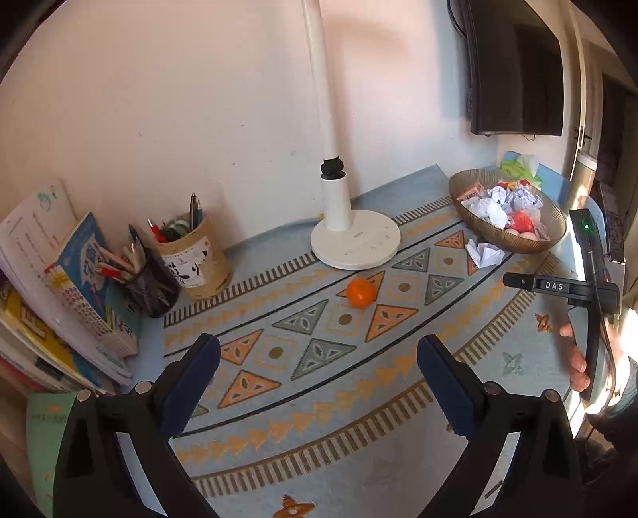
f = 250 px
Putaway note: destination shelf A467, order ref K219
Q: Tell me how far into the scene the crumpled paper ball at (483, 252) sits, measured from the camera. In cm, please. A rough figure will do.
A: Approx. 32 cm.
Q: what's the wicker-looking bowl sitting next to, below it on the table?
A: a crumpled piece of white paper
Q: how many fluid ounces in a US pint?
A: 16 fluid ounces
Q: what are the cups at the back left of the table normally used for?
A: They're for holding pens and pencils.
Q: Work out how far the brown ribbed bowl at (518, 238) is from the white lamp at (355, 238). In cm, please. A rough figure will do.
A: Approx. 27 cm.
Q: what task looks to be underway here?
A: A gripper seems to be reaching toward a small orange ball-like object on the table.
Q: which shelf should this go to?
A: It should go to shelf A467.
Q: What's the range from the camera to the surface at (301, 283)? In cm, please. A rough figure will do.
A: Approx. 38 cm.
